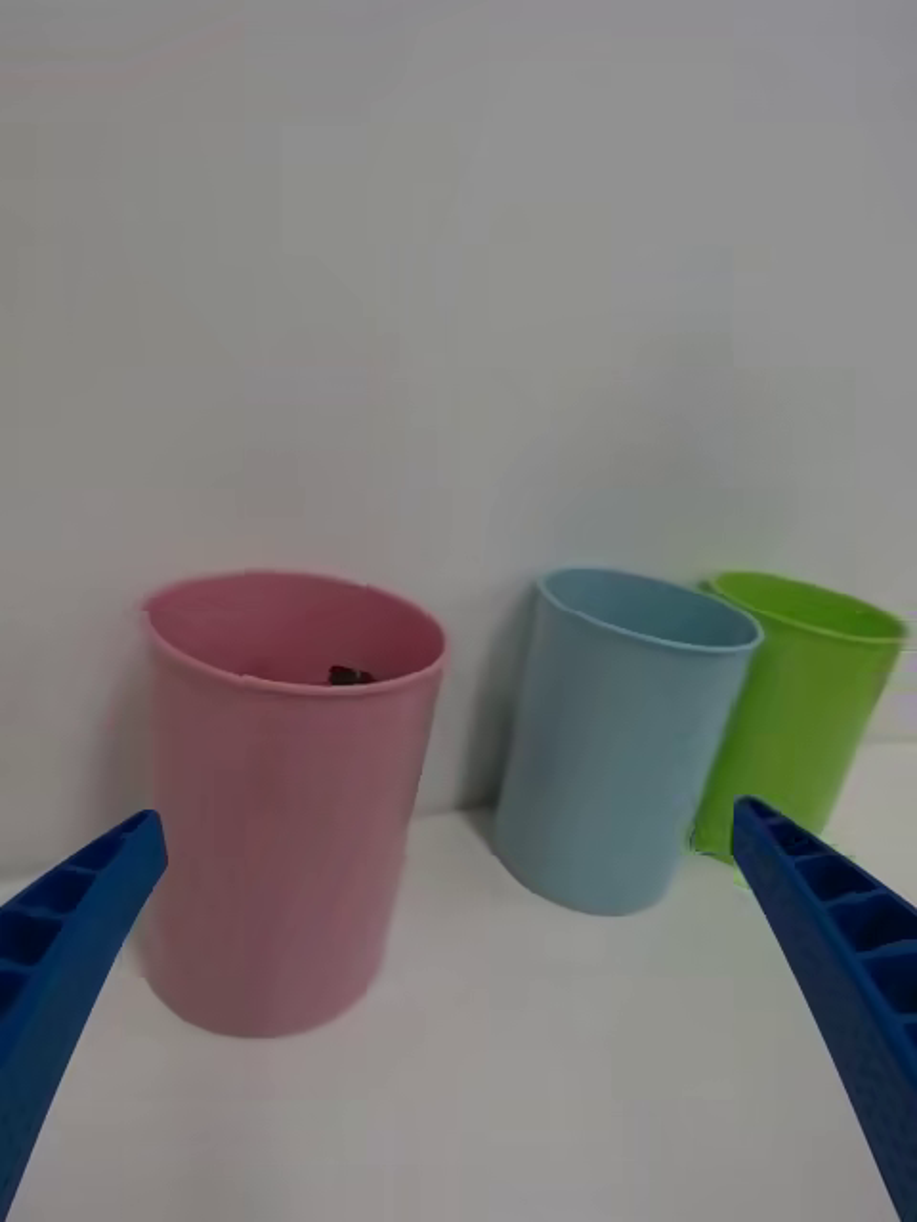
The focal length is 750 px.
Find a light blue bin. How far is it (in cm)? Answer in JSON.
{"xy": [621, 711], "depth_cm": 49.7}
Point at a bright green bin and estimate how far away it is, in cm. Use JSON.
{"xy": [801, 715], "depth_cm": 57.9}
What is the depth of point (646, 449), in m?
0.593
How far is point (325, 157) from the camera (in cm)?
42.5
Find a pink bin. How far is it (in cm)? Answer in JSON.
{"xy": [285, 821], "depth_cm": 36.0}
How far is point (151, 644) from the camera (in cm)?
35.8
